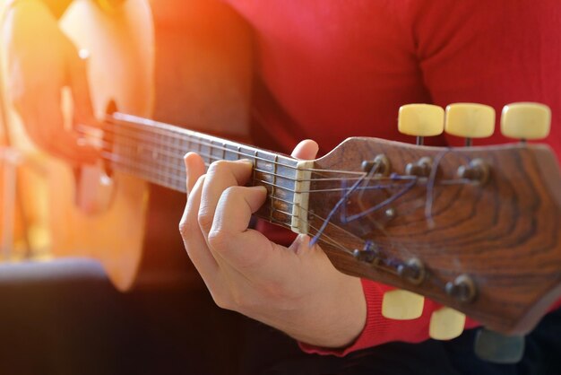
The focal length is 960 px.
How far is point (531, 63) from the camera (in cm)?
69.3
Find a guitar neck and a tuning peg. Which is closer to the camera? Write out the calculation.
Guitar neck: at (169, 171), depth ≈ 84.6 cm
Tuning peg: at (470, 120), depth ≈ 57.1 cm
Compare the depths: 57.1 < 84.6
Closer: tuning peg
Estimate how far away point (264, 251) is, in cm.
65.8
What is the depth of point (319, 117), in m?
0.819
